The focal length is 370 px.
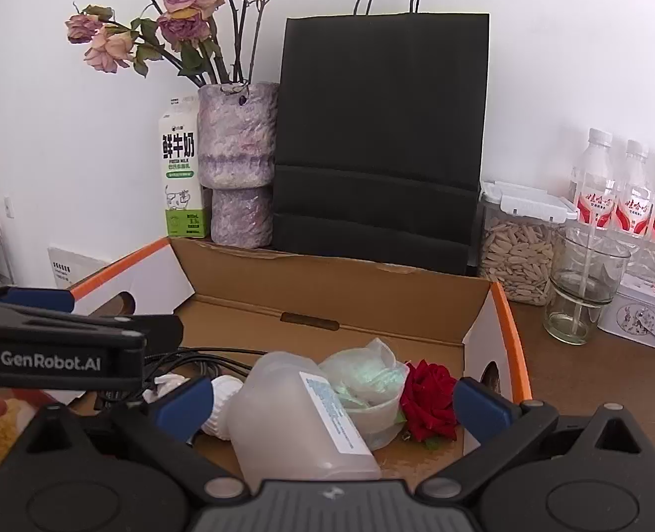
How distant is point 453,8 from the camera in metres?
0.39

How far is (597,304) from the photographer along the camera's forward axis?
0.954 feet

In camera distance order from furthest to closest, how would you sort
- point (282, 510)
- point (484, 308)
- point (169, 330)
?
point (484, 308), point (169, 330), point (282, 510)

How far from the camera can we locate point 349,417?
0.17 m

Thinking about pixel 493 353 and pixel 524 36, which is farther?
pixel 524 36

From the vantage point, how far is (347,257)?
0.46 metres

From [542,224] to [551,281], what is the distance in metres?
0.06

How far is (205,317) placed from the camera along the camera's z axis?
0.35 metres

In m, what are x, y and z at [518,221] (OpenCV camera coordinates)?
(0.208, -0.051, 0.364)

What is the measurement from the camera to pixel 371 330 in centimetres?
33.6

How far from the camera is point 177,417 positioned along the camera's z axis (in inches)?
3.85

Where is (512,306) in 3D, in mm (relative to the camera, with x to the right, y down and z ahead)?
(213, 44, 389)

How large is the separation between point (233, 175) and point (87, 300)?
0.27 metres

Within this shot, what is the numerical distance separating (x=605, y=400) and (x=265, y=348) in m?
0.31

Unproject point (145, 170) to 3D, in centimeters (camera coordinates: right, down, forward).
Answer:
(-37.9, -20.5, 69.2)

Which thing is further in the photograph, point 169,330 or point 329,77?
point 329,77

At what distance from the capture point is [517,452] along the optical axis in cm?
6.2

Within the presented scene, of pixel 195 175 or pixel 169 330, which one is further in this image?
pixel 195 175

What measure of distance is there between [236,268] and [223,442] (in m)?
0.18

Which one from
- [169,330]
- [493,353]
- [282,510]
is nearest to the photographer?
[282,510]

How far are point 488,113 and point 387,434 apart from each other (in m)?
0.42

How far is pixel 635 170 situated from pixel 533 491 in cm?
49.2

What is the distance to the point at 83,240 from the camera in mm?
878
